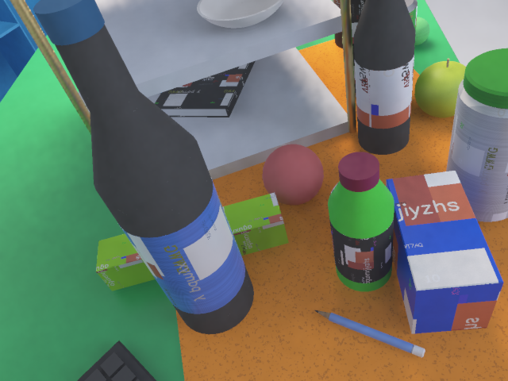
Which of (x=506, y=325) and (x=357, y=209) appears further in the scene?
(x=506, y=325)

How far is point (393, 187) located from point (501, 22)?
6.446ft

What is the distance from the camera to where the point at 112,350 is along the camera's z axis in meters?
0.410

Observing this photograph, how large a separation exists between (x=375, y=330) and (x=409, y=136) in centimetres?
25.4

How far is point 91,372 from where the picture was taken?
15.71 inches

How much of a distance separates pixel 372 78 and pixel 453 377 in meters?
0.284

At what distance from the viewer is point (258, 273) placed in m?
0.450

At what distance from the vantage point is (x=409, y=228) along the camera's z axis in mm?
363

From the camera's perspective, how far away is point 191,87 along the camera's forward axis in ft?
2.145

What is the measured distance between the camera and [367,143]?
1.730 ft

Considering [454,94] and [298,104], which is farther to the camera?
[298,104]

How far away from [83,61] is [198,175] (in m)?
0.102

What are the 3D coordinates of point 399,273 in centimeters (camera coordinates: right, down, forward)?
(13.0, 7.4, 39.9)

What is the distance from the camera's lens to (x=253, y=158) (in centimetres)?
55.3

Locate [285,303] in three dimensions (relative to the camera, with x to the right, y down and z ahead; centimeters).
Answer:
(3.0, 10.7, 42.1)

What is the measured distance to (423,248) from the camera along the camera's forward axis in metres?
0.349

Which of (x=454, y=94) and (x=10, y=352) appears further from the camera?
(x=454, y=94)

